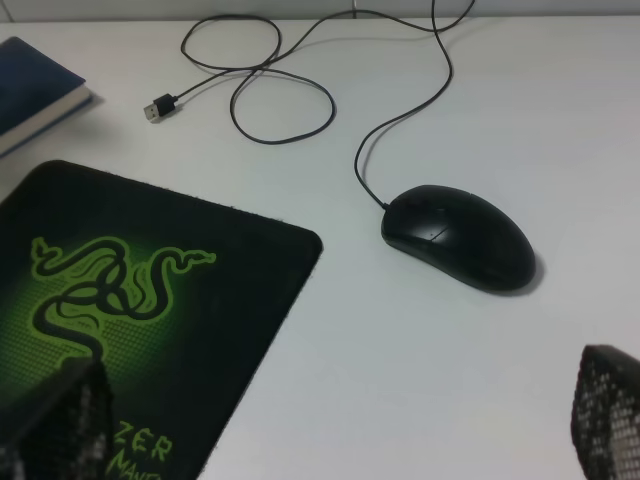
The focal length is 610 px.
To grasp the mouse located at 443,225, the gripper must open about 0.06 m.
